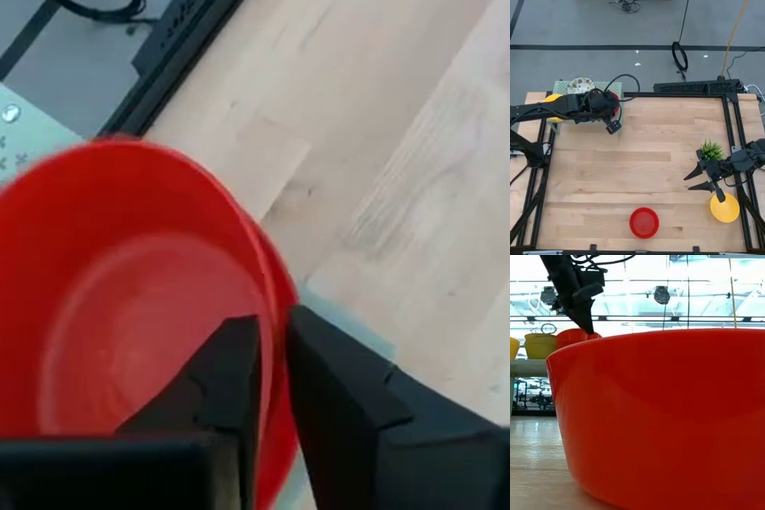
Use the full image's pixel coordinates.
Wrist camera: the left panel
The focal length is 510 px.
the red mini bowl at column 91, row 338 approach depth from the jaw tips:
40mm
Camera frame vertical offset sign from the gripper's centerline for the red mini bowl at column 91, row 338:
down
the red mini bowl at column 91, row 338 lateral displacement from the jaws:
50mm left
